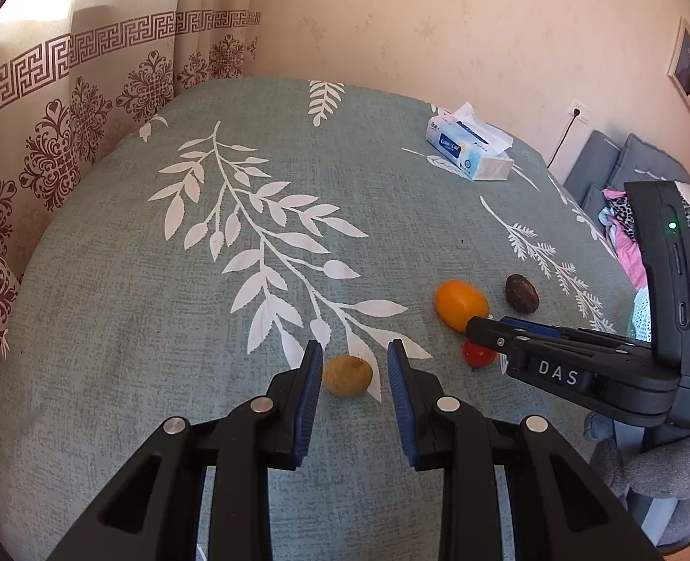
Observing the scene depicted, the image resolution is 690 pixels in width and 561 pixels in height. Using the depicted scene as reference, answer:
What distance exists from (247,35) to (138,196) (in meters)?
0.932

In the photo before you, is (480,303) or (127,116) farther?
(127,116)

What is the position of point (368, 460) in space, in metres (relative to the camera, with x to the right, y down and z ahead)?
(0.012, 0.104, 0.148)

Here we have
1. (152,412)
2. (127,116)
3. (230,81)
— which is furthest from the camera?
(230,81)

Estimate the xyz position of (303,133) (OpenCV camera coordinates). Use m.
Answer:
(-0.058, -0.199, 0.366)

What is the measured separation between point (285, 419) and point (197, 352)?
4.86 inches

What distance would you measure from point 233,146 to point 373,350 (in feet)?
0.935

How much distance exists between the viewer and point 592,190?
111.8cm

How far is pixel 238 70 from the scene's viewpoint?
23.87 inches

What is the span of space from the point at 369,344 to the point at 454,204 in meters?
0.221

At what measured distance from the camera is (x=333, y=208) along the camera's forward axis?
28.0 cm

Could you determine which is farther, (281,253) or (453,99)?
(453,99)

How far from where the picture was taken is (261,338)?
18.6 centimetres

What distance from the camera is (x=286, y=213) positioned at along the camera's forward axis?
0.867 ft

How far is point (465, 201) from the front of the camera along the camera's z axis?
0.341 m

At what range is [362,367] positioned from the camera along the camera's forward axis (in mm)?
166

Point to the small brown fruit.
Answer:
(347, 375)

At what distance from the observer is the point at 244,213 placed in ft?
0.830
